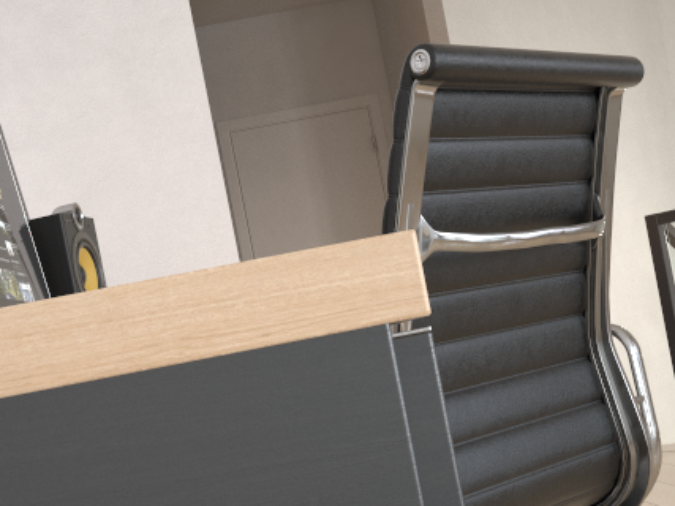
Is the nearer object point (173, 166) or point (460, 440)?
point (460, 440)

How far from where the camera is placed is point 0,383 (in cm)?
65

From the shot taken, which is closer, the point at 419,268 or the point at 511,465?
the point at 419,268

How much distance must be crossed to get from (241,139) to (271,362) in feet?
25.3

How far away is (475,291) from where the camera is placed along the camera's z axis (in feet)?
5.43

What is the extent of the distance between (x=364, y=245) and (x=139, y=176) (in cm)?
306

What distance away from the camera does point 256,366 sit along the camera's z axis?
660mm

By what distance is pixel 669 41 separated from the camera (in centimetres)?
859

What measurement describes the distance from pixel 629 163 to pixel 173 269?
4.83 m

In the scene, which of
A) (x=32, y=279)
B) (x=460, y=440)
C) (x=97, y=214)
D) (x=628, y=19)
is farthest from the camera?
(x=628, y=19)

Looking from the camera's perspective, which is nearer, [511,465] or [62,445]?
[62,445]

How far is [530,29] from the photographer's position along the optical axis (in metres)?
7.43

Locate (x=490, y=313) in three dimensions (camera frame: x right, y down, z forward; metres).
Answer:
(0.18, 0.07, 1.68)

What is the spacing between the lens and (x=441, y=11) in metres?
6.85

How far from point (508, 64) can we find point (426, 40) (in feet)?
18.1

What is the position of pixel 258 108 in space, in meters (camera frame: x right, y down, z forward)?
(-0.47, -0.84, 8.34)

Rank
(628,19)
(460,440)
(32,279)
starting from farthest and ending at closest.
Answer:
(628,19)
(32,279)
(460,440)

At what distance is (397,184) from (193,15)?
22.1ft

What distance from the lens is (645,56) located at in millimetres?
8370

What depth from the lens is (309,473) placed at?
0.66m

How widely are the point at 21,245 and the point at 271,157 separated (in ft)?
18.7

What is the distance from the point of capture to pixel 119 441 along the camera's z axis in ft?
2.14

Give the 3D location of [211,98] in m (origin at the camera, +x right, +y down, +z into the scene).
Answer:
(-0.74, -0.90, 8.32)
